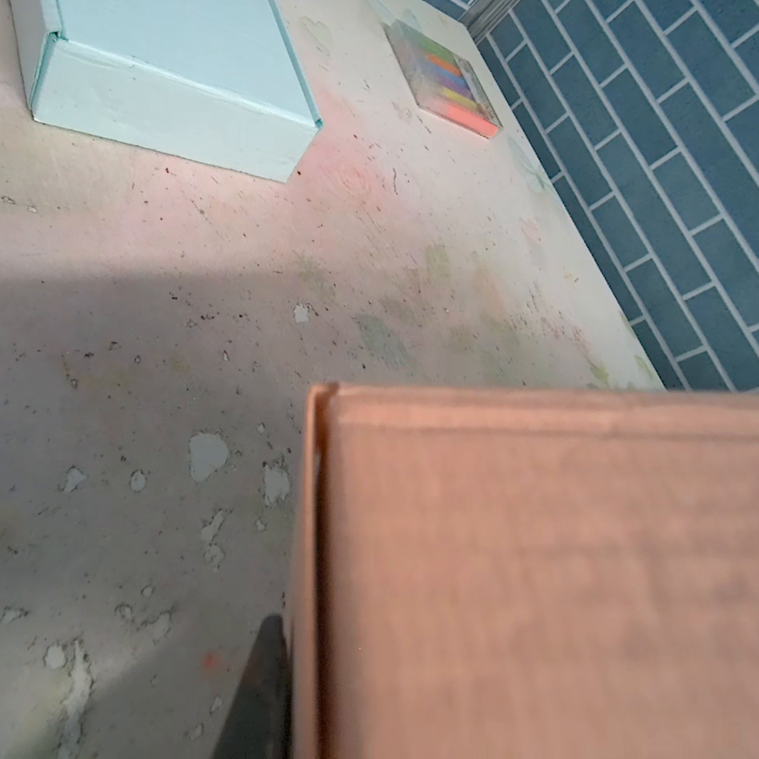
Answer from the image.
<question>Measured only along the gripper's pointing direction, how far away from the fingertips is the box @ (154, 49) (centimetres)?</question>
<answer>Still 21.6 centimetres.</answer>
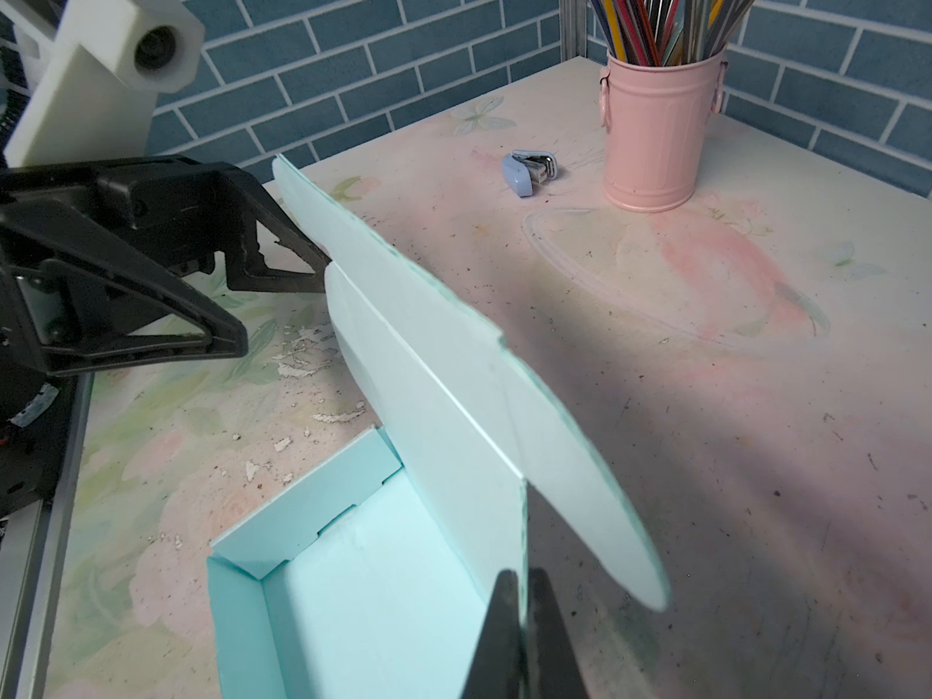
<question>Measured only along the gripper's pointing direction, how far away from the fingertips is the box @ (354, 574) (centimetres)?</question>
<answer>Still 9.3 centimetres.</answer>
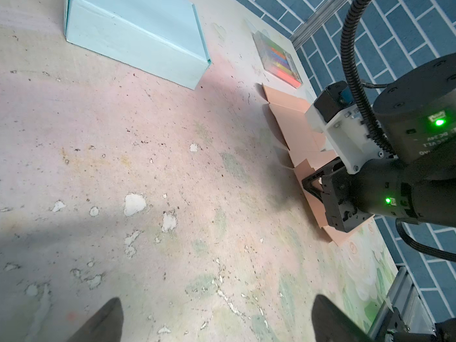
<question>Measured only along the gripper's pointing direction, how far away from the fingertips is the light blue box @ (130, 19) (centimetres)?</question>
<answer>Still 19.8 centimetres.</answer>
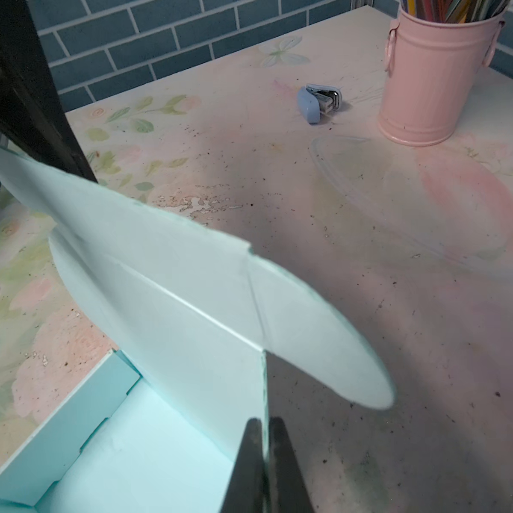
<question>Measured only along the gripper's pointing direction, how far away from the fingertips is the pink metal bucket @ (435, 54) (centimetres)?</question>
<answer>Still 27.0 centimetres.</answer>
